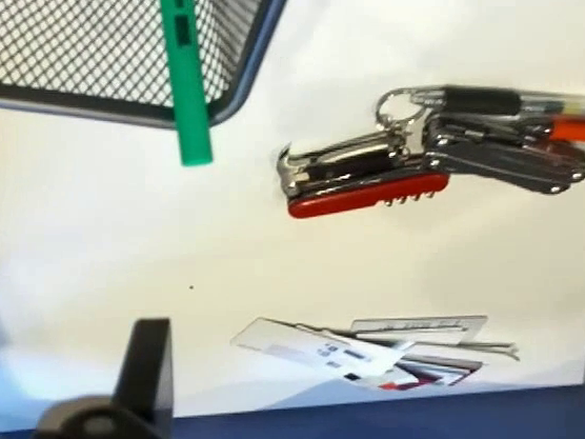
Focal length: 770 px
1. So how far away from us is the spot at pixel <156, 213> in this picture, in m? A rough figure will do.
0.45 metres, roughly.
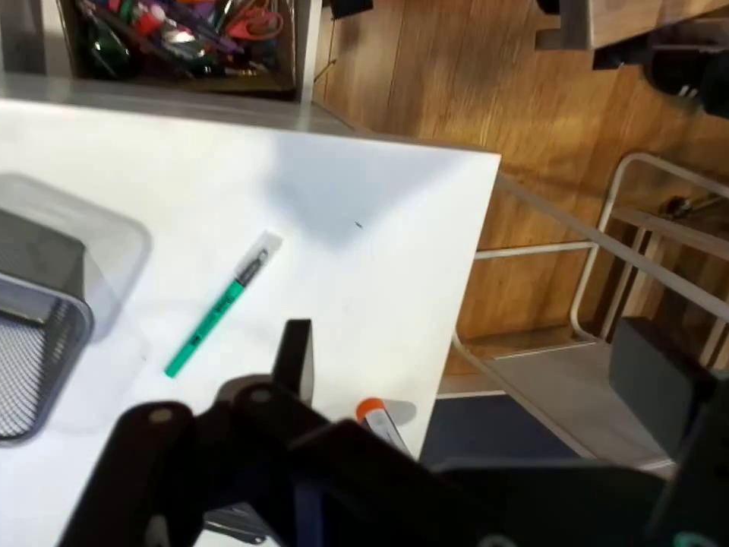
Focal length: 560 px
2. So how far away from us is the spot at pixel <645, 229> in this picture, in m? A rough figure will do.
1.40 metres, roughly.
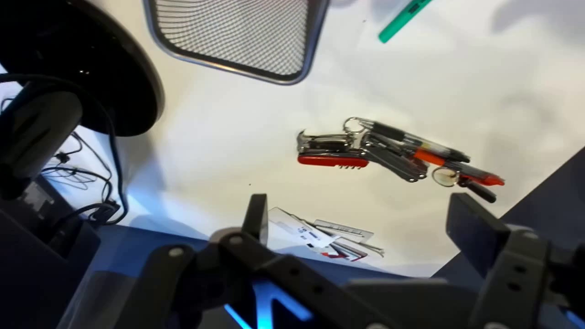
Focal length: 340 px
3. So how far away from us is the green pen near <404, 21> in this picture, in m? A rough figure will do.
0.27 metres, roughly.
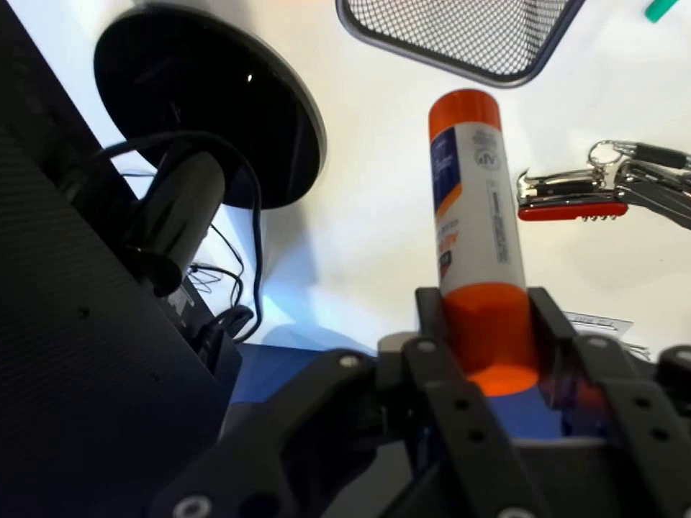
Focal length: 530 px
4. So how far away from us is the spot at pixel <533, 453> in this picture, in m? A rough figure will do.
0.09 metres, roughly.
